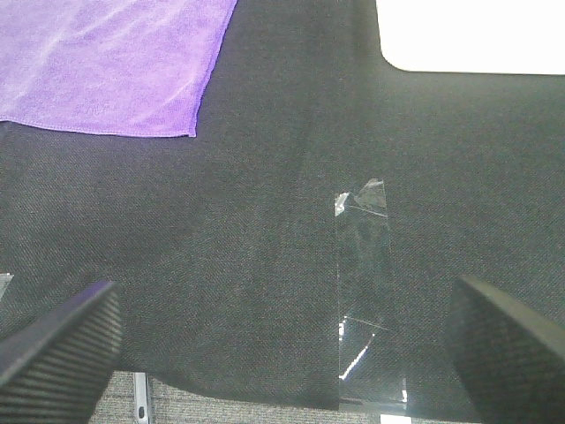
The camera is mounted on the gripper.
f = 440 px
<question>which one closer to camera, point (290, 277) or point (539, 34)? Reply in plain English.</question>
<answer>Between point (539, 34) and point (290, 277), the nearer to the camera turns out to be point (290, 277).</answer>
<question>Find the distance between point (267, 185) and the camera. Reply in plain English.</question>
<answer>Point (267, 185) sits 38.1cm from the camera.</answer>
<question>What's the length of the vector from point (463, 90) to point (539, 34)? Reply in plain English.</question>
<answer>Between point (463, 90) and point (539, 34), the distance is 13.2cm.</answer>
